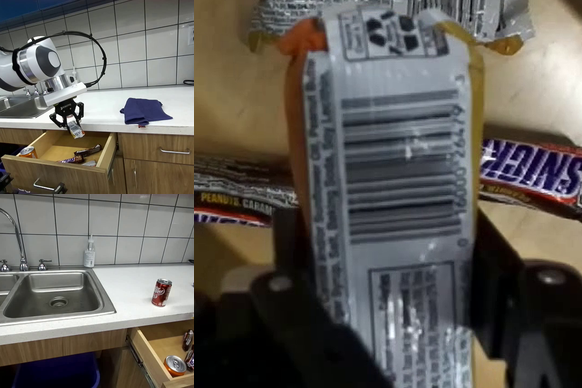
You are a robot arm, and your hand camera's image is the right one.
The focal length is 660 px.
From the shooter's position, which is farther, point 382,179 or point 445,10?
point 445,10

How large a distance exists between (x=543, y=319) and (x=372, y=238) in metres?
0.042

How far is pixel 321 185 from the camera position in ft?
0.465

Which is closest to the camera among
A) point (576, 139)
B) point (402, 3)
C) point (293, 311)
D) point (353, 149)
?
point (293, 311)

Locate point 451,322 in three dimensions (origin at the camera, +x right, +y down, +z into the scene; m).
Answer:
(0.014, 0.029, 0.154)

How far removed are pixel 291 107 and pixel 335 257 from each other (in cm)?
3.4

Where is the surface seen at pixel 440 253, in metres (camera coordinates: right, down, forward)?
(0.011, 0.013, 0.150)

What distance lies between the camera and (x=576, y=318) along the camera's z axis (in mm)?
123

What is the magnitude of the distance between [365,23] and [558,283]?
0.212 feet

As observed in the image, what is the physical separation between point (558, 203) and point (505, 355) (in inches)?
6.83

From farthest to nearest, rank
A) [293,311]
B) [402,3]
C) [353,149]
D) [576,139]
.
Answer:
[576,139] → [402,3] → [353,149] → [293,311]

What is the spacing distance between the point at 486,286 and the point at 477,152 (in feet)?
0.094

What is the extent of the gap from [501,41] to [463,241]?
6.80 inches

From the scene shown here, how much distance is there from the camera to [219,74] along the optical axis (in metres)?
0.317

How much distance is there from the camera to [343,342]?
103 millimetres

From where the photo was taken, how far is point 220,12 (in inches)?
12.16

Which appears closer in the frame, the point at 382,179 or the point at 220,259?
the point at 382,179

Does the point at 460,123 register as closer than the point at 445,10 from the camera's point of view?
Yes

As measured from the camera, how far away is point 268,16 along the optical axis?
0.947 feet

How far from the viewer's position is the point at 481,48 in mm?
317

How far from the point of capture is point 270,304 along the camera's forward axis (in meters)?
0.119

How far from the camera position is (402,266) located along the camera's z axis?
14.8 centimetres

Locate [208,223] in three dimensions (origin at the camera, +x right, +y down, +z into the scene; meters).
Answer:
(-0.094, 0.016, 0.338)
